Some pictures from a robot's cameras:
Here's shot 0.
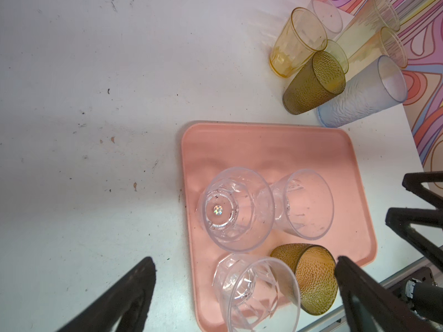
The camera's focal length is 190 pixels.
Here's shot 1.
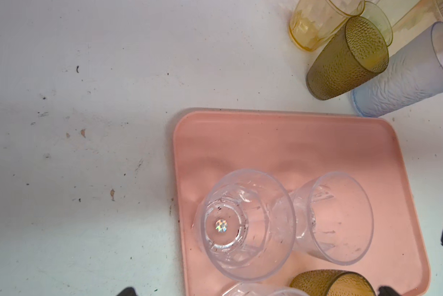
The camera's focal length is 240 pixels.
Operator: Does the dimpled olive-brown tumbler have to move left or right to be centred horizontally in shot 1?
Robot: left
